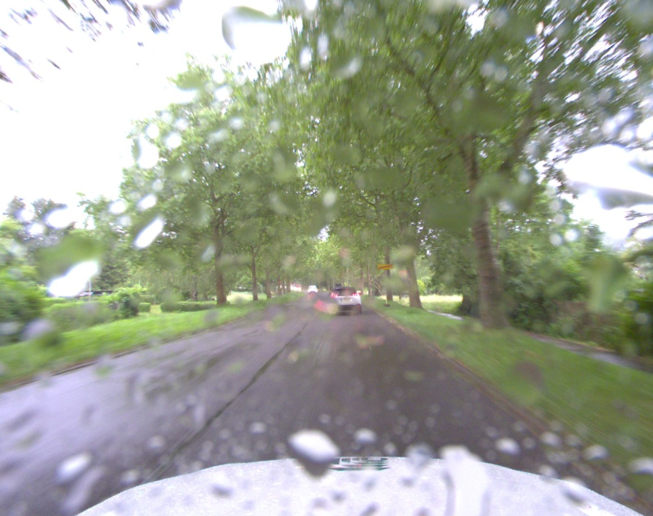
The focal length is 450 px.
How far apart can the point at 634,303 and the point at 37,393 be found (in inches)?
650

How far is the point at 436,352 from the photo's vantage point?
10145 millimetres

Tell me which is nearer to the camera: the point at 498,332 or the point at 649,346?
the point at 498,332

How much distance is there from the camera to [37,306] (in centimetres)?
2024

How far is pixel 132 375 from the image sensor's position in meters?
8.29

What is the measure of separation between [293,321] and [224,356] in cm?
1083

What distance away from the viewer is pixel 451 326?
46.6ft

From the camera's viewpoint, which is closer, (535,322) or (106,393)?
(106,393)

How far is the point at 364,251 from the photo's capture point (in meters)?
57.9

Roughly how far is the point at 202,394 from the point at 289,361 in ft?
9.96

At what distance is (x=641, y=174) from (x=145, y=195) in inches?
1024

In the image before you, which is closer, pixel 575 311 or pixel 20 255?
pixel 575 311

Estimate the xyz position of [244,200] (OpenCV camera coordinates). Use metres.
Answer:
(-6.51, -4.43, 36.94)

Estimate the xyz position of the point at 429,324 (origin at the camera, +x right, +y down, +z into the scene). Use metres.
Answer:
(3.41, 2.20, 14.82)

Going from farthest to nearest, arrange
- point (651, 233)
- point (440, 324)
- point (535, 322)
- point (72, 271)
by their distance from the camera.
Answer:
point (72, 271), point (535, 322), point (440, 324), point (651, 233)

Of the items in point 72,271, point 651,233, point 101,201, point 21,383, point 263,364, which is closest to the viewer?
point 21,383

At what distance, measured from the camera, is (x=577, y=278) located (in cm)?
2230

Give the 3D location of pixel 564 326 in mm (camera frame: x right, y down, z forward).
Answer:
(11522, 3265, 21363)

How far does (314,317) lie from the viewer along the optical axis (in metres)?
23.1

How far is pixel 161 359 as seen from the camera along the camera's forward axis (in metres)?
10.1

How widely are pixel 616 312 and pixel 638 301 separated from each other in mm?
3532

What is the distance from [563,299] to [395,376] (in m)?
18.3

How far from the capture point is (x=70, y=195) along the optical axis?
1155 inches
